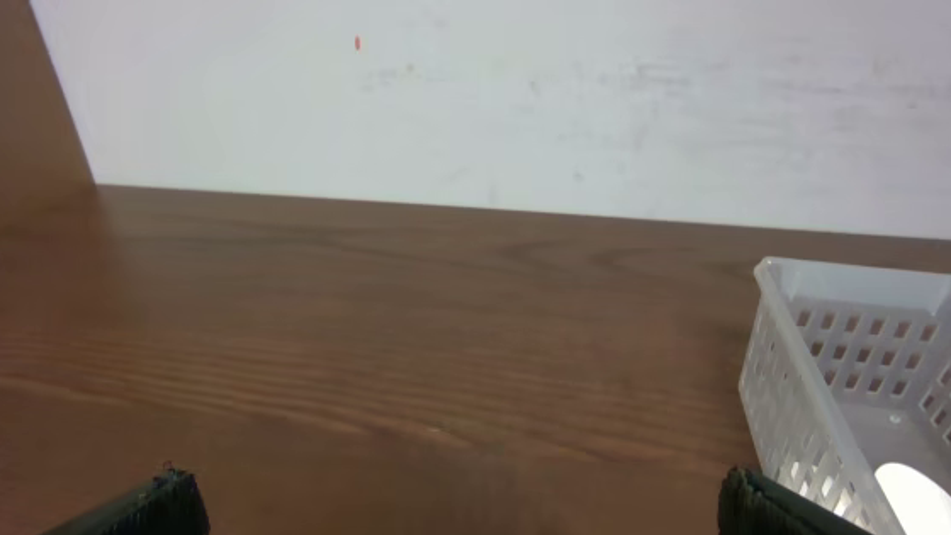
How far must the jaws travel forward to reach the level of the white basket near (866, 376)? 216 millimetres along the approach axis.
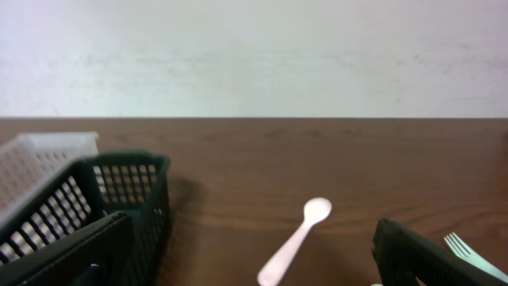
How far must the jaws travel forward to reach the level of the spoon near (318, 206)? 219 millimetres along the approach axis.
